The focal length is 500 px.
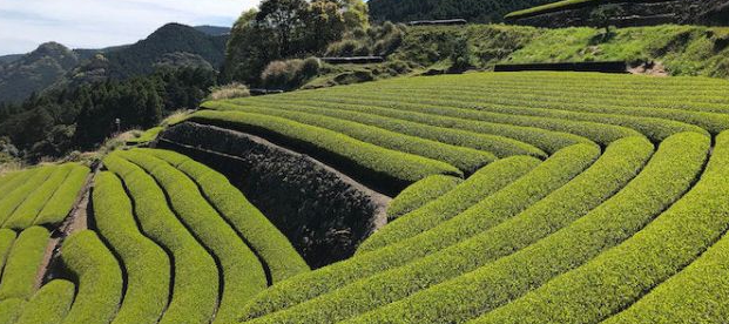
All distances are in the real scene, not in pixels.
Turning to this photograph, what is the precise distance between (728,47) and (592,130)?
1572cm

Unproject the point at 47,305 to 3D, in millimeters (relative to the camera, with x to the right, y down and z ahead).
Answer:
(-11279, 5127, 18492)

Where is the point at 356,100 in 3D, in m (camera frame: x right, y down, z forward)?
(-0.52, -4.03, 32.84)

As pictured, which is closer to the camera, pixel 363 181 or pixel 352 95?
pixel 363 181

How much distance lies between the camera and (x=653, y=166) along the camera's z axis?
13357mm

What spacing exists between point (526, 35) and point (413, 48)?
1407 centimetres

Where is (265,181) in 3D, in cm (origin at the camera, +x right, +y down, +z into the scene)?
(-444, 87, 2292)

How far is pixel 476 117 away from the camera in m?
23.7

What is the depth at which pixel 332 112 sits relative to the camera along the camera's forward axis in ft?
94.5

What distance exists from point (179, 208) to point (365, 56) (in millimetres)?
38521

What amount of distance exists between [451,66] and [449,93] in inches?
741

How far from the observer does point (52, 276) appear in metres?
21.5

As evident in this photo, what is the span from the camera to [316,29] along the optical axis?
221 ft

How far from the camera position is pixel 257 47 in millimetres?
71234

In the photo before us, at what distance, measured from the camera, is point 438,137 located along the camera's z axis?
68.6 feet

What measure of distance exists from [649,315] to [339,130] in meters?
18.4

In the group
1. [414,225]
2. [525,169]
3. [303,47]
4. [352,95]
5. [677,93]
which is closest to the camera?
[414,225]

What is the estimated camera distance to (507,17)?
55875 millimetres

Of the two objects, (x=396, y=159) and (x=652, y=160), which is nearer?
(x=652, y=160)

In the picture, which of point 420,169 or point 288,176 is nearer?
point 420,169

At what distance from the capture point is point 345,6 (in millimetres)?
70270

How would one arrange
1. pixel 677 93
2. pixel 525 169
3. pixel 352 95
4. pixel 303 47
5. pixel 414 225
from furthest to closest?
1. pixel 303 47
2. pixel 352 95
3. pixel 677 93
4. pixel 525 169
5. pixel 414 225

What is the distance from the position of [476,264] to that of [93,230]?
67.4 ft
